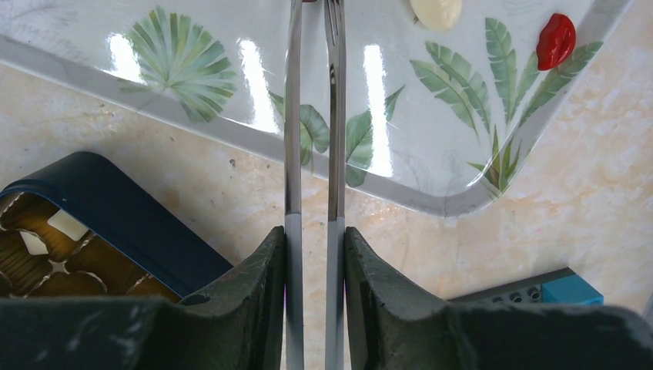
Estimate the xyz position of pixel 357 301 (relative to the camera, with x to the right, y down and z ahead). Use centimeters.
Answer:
(0.8, 2.9, 8.5)

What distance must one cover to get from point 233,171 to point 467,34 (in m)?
0.18

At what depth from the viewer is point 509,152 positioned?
0.24m

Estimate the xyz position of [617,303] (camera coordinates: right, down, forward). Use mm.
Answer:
(285, 113, 322)

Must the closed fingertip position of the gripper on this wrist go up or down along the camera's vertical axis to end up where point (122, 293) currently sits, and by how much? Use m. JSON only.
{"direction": "down", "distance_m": 0.054}

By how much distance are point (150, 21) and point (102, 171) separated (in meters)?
0.10

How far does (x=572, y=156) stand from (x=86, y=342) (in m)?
0.31

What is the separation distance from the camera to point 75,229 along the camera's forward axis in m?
0.22

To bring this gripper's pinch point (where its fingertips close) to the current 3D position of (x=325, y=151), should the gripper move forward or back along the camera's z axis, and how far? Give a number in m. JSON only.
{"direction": "forward", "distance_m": 0.089}

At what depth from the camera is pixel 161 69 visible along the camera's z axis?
0.686 ft

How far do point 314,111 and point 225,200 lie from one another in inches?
3.82

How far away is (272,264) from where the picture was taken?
9.9cm

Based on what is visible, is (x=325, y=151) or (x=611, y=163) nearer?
(x=325, y=151)

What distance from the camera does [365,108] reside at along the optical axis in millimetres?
226

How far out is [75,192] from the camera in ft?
0.64

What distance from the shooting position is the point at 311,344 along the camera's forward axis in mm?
322

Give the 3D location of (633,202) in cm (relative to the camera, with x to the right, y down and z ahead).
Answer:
(25.7, 1.3, 27.6)

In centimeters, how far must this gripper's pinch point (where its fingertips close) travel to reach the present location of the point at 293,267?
3.2

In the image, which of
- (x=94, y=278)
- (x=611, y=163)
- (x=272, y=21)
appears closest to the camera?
(x=272, y=21)

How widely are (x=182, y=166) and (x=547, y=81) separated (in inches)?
10.38

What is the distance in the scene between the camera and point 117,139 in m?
0.23

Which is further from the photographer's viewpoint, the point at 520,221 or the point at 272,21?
the point at 520,221

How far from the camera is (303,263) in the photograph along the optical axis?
0.28 m

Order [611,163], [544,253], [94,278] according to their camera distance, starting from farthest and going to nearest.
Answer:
[544,253], [611,163], [94,278]

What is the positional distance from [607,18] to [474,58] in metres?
0.08

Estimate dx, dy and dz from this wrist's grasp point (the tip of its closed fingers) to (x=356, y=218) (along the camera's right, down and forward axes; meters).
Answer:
(0.028, 0.005, 0.119)

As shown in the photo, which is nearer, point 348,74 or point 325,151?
point 348,74
